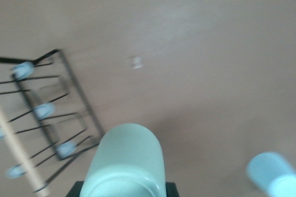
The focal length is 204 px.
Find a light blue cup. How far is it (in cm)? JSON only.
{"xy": [276, 177], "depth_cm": 35.5}
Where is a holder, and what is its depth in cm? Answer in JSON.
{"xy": [39, 117], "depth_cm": 32.6}
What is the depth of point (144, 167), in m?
0.129
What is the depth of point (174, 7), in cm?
38.9
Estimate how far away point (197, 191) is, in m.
0.469
